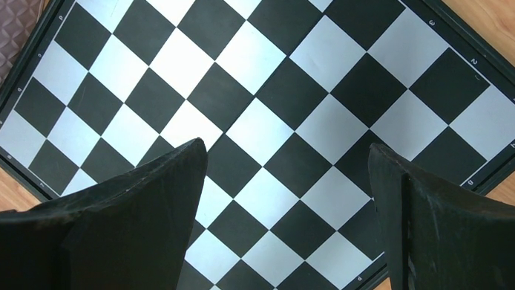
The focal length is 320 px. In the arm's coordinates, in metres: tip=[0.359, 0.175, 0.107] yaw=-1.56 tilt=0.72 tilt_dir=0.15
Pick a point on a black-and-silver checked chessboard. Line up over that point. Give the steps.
Black-and-silver checked chessboard: pixel (261, 42)
Where the gripper would land: (303, 119)
Offset right in the picture ≈ -0.027 m
Offset up in the picture ≈ 0.051 m
Picture right, in the arm's axes = (cos(yaw), sin(yaw)) = (cos(-1.56), sin(-1.56)) = (0.011, -1.000)
Picture up, in the arm's axes = (-sin(yaw), cos(yaw)) = (1.000, 0.011)
Move = offset right × picture right + offset up × picture up = -0.027 × (0.011, -1.000) + 0.051 × (1.000, 0.011) = (0.051, 0.028) m
Target = tip + move = (0.359, 0.175) + (0.051, 0.028) = (0.410, 0.203) m
Distance to move = √(0.051² + 0.028²) = 0.058 m
Already lined up (within 0.02 m)? 0.058 ≥ 0.02, so no
